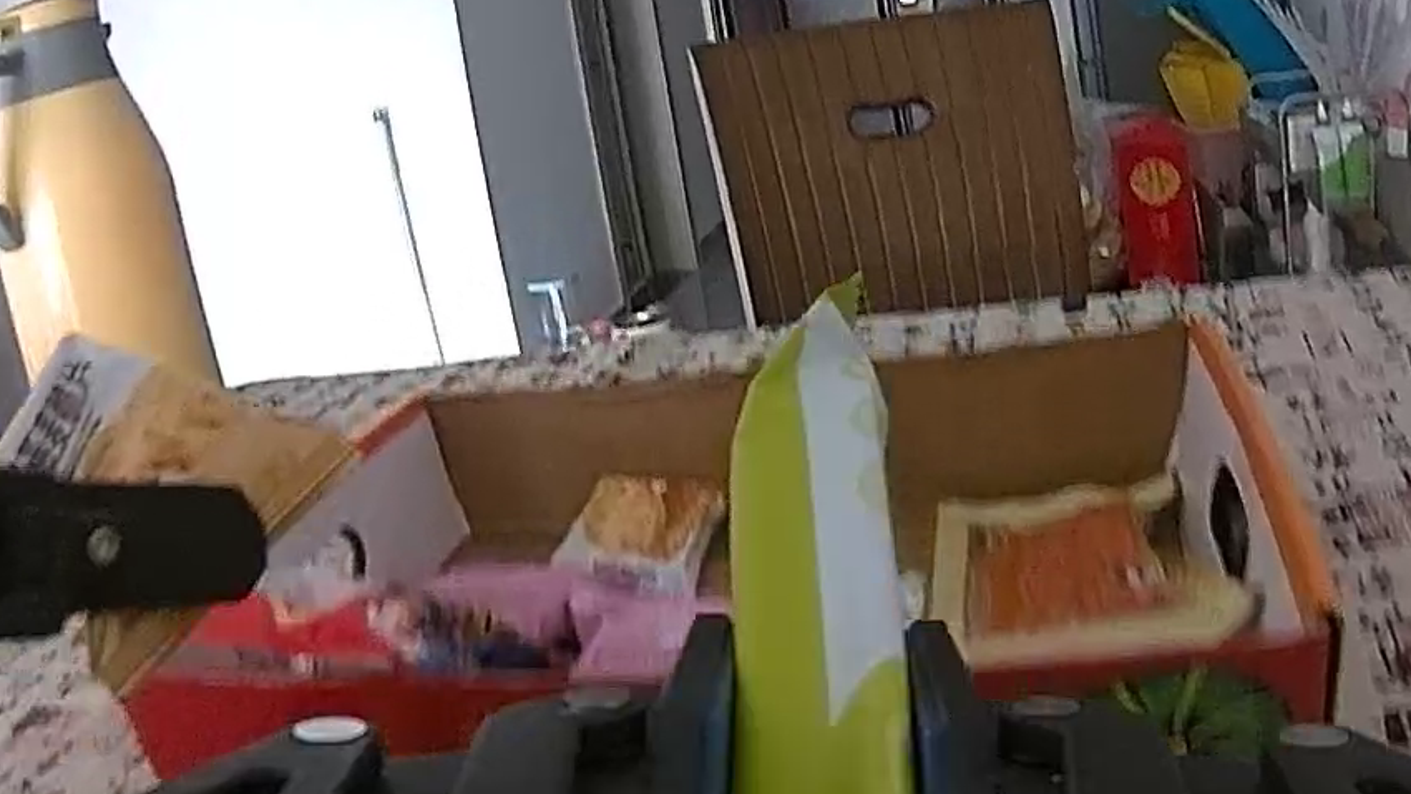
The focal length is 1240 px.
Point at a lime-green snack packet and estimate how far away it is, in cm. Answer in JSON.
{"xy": [825, 622], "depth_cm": 11.2}
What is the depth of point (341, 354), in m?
3.096
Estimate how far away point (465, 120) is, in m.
2.859
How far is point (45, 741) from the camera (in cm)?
39.0
